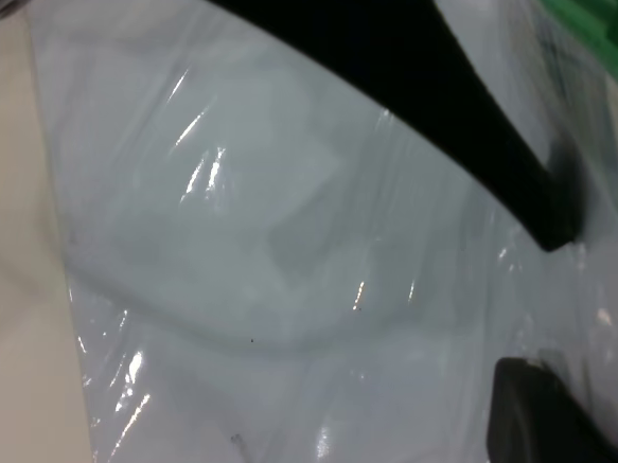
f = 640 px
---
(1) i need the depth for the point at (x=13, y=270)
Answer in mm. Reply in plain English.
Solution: It's 239 mm away.
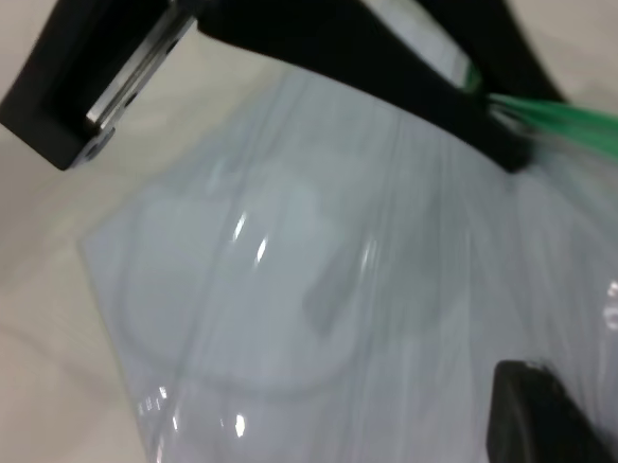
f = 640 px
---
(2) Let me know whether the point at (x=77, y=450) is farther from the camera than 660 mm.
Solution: no
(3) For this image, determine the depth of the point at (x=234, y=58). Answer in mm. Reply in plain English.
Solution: The depth is 341 mm.
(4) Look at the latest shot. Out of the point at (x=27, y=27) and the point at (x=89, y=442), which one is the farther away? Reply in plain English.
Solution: The point at (x=27, y=27), I'd say.
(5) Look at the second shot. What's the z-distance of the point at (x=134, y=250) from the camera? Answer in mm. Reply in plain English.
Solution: That's 312 mm.
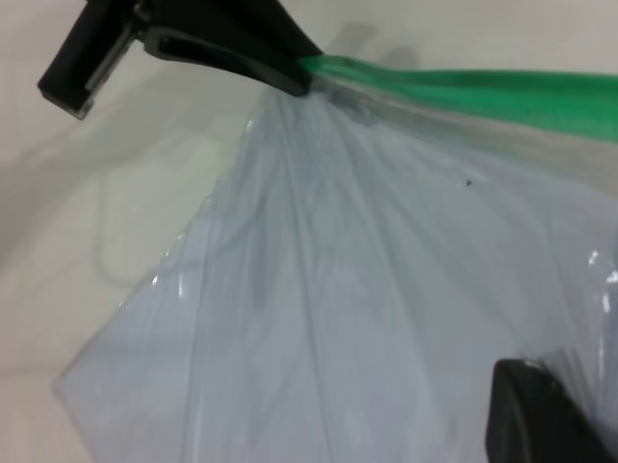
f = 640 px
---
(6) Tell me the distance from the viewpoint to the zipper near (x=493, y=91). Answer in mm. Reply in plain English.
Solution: I'd estimate 269 mm.
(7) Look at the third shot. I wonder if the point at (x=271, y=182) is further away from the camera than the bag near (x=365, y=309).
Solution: yes
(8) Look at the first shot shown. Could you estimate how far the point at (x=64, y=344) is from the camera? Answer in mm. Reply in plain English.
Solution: Looks like 222 mm.
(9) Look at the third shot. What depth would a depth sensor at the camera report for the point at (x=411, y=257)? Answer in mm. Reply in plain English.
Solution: Roughly 261 mm from the viewpoint.
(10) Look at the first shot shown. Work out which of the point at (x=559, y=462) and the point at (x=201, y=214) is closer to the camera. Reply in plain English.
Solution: The point at (x=559, y=462) is closer to the camera.
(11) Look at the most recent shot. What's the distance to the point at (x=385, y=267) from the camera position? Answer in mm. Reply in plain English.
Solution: 264 mm from the camera.
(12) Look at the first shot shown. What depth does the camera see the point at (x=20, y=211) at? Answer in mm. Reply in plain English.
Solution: That's 248 mm.
